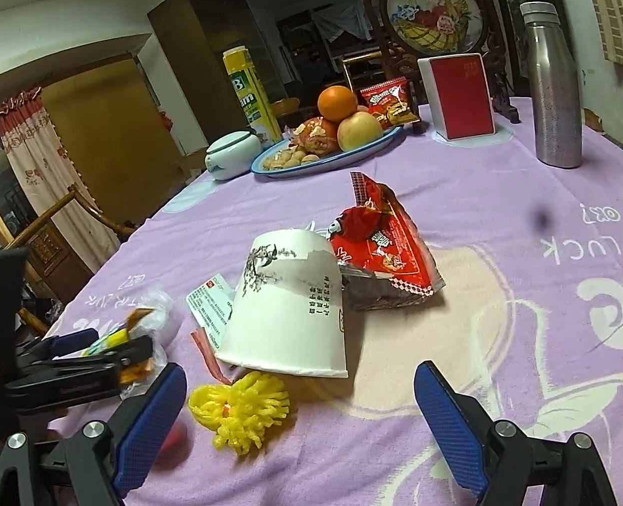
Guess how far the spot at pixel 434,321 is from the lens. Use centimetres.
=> About 18.7 cm
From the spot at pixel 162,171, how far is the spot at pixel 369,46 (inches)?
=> About 157.6 in
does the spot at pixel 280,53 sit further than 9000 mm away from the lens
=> No
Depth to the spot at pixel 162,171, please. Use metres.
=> About 2.316 m
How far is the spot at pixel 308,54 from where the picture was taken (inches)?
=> About 180.4 in
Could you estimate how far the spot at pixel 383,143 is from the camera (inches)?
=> About 19.6 in
